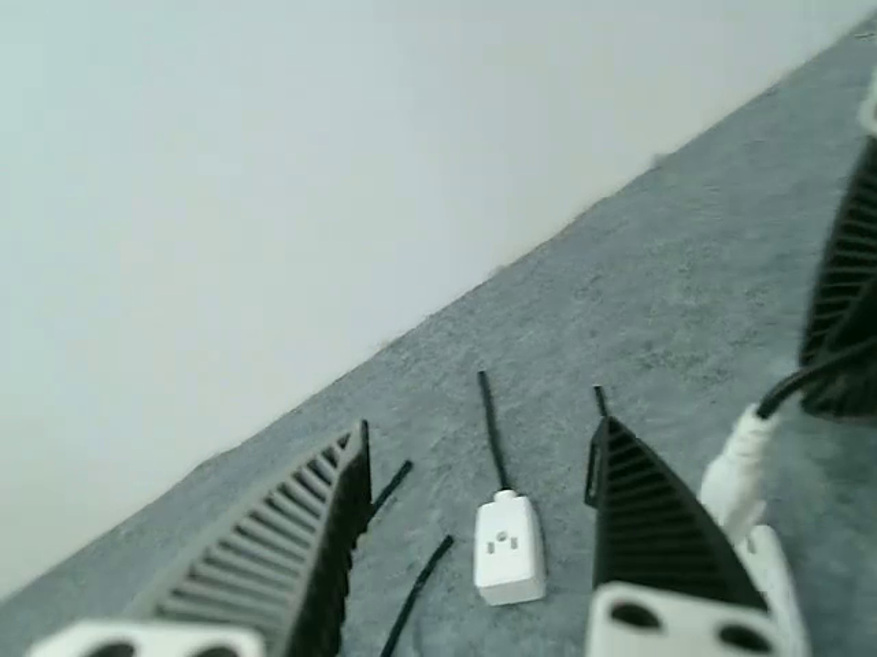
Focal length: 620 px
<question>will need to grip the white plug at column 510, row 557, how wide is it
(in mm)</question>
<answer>33 mm.</answer>
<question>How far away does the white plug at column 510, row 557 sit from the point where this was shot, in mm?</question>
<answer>292 mm.</answer>
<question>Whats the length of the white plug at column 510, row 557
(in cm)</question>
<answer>5.7 cm.</answer>
